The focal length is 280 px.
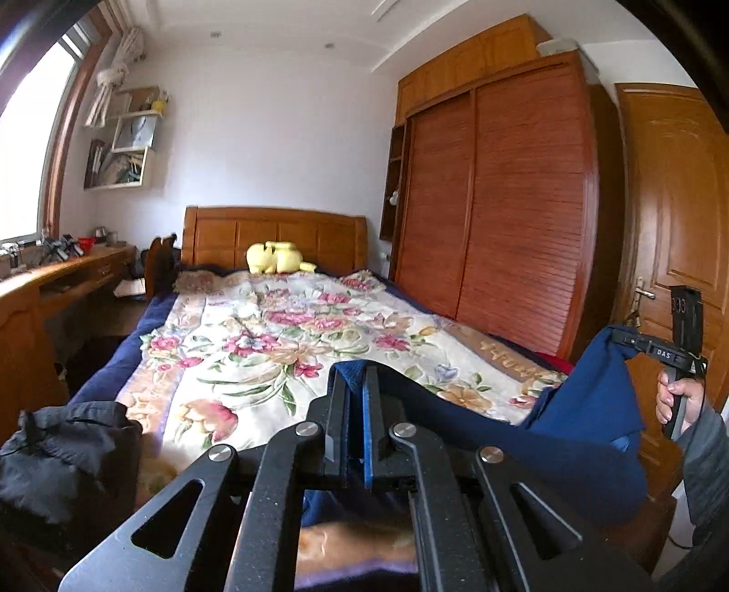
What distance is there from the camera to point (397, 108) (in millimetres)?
2043

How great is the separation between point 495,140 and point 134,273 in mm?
2266

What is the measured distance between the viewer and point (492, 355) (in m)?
0.908

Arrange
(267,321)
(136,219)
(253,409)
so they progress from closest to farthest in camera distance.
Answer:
1. (253,409)
2. (267,321)
3. (136,219)

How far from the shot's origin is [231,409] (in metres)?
0.556

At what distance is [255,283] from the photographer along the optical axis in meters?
1.592

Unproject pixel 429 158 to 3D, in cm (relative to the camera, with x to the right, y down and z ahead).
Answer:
(46.4, -95.6, 160.0)

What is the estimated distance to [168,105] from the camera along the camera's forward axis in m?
1.360

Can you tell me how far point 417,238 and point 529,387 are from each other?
1.264 m

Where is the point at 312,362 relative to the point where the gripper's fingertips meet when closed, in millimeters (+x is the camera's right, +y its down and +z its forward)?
(-138, 135, 708)

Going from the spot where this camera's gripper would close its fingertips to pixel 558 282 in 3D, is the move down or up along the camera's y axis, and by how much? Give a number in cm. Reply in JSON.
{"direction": "up", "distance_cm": 12.9}

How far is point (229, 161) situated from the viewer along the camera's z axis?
1734mm

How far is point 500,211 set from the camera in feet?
3.719

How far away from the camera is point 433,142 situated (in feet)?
5.108

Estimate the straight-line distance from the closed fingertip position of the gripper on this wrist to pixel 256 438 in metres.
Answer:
0.464

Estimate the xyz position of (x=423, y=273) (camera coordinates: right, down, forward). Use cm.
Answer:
(40.4, -20.9, 171.6)

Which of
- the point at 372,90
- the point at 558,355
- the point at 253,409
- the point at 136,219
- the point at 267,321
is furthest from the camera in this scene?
the point at 372,90

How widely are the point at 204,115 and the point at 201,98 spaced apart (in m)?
0.174

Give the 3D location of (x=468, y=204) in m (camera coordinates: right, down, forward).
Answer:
(0.577, -0.534, 1.329)

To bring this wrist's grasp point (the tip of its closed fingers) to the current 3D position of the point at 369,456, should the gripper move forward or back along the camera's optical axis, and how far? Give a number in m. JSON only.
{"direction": "back", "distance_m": 0.059}

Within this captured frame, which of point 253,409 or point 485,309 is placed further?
point 485,309

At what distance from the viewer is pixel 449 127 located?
140.5 centimetres

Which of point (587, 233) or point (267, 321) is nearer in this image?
point (587, 233)

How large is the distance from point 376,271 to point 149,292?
5.749 ft

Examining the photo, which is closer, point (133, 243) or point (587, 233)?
point (587, 233)

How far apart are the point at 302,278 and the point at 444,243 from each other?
89.4 centimetres

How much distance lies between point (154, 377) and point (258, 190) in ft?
5.516
